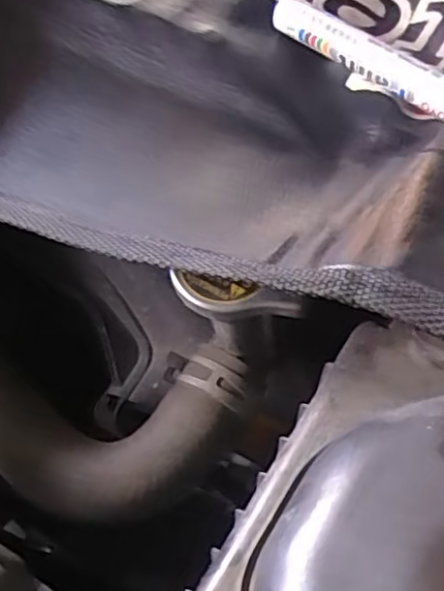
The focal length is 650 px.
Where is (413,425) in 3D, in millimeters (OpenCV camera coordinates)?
(53, 36, 175)

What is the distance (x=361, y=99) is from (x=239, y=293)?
0.359ft

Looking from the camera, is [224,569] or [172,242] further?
[172,242]

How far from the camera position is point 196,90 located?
28.8 centimetres

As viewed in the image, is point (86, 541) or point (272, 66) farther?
point (86, 541)

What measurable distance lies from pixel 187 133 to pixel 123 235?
0.206ft

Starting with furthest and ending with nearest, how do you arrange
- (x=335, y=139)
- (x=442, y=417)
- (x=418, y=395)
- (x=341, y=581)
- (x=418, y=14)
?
(x=418, y=14), (x=335, y=139), (x=418, y=395), (x=442, y=417), (x=341, y=581)

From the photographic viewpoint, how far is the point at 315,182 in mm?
262

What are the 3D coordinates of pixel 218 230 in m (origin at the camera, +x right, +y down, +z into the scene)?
(-0.001, -0.023, 0.239)

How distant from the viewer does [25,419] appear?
32.9cm

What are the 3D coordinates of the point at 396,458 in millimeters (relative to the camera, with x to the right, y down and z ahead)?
(47, 44, 170)

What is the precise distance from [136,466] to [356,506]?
147 millimetres

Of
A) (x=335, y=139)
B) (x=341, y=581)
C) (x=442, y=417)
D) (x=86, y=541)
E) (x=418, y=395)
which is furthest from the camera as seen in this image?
(x=86, y=541)

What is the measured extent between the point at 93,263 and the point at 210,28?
185 millimetres

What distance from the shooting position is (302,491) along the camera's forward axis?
17.6cm

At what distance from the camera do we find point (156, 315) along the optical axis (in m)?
0.428

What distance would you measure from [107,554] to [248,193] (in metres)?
0.397

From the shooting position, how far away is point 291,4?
29.6 cm

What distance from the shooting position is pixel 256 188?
0.260 metres

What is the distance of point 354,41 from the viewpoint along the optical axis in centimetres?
28.0

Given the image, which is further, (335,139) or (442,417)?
(335,139)

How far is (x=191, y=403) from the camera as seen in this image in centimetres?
29.7

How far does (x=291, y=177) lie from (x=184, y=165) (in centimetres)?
4.3
